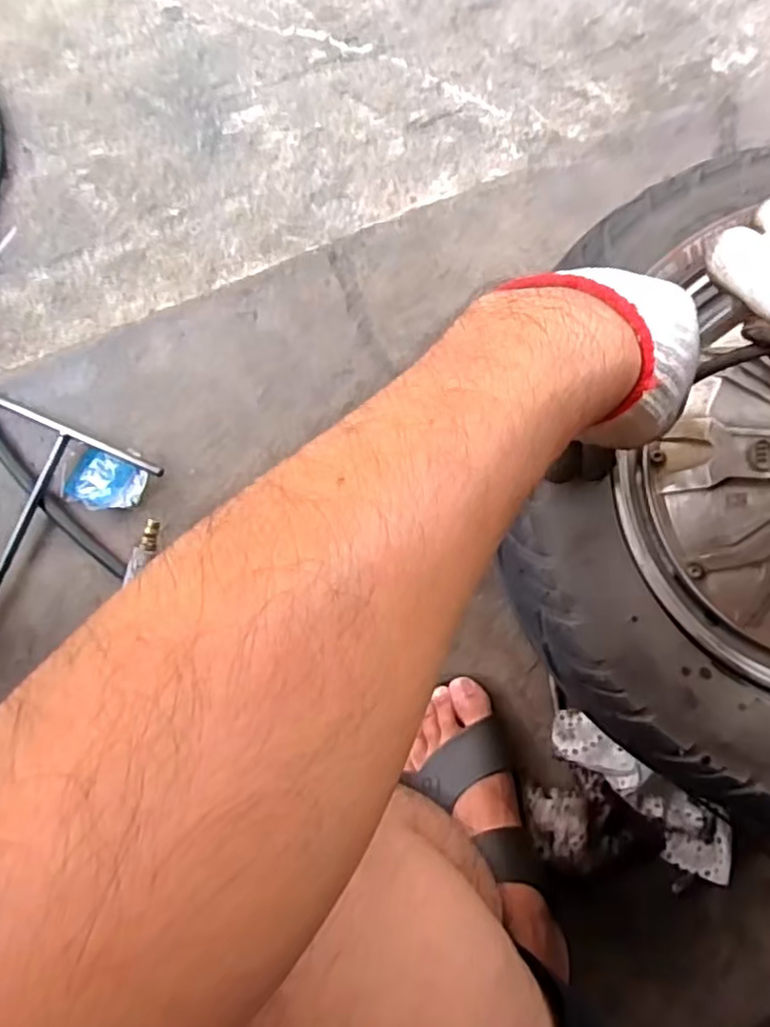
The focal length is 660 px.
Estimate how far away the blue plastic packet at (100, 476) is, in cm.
57.7
